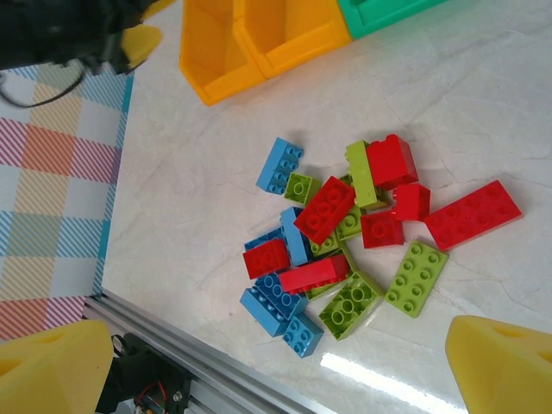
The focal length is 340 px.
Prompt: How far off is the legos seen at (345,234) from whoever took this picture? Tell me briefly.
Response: Its depth is about 351 mm.

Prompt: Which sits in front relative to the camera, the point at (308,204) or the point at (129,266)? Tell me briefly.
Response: Going with the point at (308,204).

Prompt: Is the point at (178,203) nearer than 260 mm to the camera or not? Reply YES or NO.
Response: NO

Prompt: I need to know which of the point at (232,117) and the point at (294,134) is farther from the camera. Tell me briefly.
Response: The more distant is the point at (232,117).

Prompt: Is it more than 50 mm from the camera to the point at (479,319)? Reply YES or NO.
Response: YES

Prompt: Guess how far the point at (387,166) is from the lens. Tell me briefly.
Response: Approximately 306 mm.

